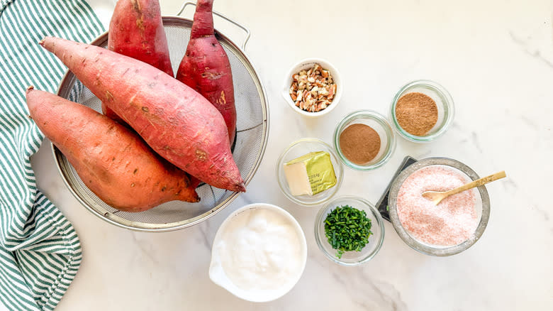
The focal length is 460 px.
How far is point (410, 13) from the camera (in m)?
0.508
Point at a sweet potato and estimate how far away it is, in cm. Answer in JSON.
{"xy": [157, 111], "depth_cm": 37.6}
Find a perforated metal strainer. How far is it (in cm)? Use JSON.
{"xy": [207, 192], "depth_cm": 49.1}
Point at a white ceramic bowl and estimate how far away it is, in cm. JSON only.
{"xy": [257, 292], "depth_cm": 47.6}
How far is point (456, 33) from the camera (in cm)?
51.1
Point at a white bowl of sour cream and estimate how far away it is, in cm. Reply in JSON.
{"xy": [258, 253], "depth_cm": 47.5}
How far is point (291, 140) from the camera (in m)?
0.508
